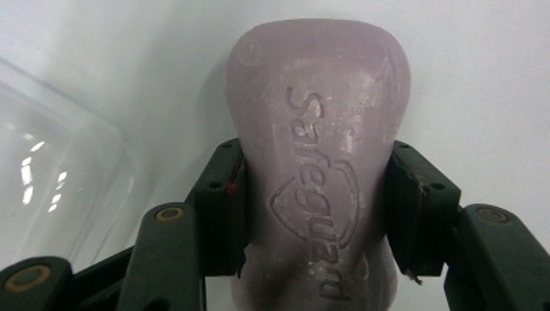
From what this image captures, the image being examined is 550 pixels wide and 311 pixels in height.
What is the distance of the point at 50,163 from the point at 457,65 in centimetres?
15.3

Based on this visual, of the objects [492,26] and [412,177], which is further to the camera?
[492,26]

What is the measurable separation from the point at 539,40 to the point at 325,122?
92 millimetres

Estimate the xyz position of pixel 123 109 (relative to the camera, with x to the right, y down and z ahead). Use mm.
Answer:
(-55, -17, 112)

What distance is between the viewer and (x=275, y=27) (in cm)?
7.8

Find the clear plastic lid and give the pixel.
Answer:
[47, 174]

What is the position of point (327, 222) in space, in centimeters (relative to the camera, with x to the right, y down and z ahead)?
(1.3, 1.7, 7.8)

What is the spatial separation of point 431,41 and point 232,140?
0.258ft

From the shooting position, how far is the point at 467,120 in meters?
0.109

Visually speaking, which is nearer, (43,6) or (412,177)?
(412,177)

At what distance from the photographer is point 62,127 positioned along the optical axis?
0.375 ft

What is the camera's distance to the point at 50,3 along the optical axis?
0.107 m

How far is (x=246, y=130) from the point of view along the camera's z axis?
0.080 metres

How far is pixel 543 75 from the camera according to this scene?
106 mm

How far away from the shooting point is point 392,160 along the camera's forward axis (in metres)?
0.084

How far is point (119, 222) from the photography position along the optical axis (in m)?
0.120

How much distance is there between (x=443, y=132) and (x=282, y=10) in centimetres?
7.3

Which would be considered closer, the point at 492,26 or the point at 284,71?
the point at 284,71
